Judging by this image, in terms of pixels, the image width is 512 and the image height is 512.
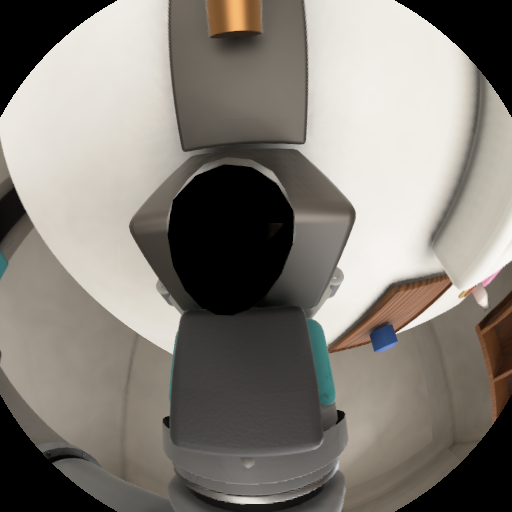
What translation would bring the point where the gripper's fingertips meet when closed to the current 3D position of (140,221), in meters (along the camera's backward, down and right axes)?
(0.093, 0.004, -0.015)

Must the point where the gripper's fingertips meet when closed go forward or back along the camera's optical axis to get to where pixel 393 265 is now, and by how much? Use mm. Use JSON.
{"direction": "forward", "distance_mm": 28}

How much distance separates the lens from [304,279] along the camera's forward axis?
3.8cm

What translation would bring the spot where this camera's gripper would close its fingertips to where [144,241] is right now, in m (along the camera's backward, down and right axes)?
(0.091, 0.007, -0.015)

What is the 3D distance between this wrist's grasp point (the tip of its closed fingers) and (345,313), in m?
0.196

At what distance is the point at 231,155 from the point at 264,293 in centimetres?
4.8

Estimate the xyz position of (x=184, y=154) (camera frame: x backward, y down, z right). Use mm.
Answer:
(-74, -52, -37)

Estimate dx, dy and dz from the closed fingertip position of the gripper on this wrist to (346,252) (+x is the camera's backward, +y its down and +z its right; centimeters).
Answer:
(-1.1, 0.7, 8.0)

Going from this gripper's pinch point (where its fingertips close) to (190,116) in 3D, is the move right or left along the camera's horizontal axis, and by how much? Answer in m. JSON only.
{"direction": "left", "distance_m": 0.018}

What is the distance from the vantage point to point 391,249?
13.0 centimetres

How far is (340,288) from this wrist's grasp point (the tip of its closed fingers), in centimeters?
11.8

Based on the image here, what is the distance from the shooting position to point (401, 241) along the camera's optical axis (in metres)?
0.123

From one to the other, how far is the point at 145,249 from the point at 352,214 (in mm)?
39

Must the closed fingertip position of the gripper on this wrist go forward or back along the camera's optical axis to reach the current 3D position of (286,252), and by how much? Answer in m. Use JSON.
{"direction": "back", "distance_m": 0.096}

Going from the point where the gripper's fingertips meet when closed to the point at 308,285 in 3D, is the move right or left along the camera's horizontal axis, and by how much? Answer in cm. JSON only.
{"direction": "right", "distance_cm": 1.8}

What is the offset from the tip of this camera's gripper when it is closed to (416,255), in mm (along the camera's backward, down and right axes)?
(-19, 9, 186)

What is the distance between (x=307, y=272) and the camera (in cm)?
3.6

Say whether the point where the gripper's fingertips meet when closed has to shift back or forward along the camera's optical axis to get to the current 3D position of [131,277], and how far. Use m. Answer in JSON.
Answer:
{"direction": "forward", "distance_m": 0.027}

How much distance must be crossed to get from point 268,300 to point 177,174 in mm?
42

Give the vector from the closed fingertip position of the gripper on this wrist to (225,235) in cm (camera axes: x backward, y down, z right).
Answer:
(9.1, 0.6, 0.1)
